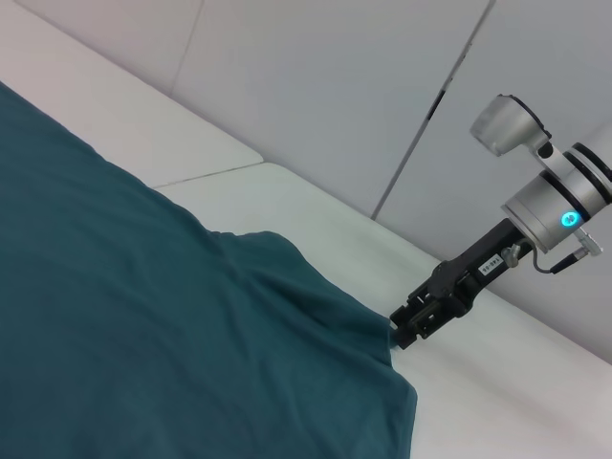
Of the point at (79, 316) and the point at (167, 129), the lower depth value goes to the point at (79, 316).
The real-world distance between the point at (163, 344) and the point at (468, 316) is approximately 40.6 cm.
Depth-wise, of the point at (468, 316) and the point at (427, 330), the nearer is the point at (427, 330).
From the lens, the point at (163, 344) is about 40.6 cm away.
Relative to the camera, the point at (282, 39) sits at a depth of 82.5 cm.
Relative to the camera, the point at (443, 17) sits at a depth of 73.1 cm.
